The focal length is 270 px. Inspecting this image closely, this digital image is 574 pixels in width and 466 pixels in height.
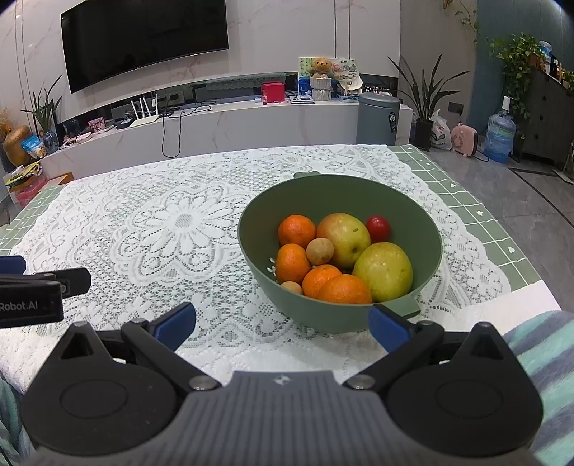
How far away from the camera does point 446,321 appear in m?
0.242

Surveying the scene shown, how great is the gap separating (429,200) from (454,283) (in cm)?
19.6

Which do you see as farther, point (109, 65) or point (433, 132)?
point (433, 132)

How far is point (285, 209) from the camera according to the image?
317 mm

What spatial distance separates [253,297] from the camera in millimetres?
285

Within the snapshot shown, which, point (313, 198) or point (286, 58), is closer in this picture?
point (313, 198)

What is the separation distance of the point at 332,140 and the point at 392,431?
1750mm

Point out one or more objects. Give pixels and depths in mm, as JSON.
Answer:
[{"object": "small red fruit", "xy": [378, 228], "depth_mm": 296}, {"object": "green bowl", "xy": [341, 186], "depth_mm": 322}]

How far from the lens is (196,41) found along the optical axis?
126.2cm

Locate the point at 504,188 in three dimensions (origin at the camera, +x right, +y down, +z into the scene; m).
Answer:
(1.472, -0.352, 1.313)

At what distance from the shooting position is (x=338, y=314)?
18.4cm

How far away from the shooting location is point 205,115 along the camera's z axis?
4.747ft

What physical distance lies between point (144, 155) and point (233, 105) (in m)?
0.674

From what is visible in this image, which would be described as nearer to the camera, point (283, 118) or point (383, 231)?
point (383, 231)

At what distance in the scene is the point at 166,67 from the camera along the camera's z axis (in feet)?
4.582

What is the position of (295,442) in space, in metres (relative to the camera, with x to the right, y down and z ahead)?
(0.002, 0.036, 0.038)

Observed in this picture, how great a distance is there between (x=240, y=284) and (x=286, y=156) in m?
0.370

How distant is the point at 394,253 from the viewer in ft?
0.783
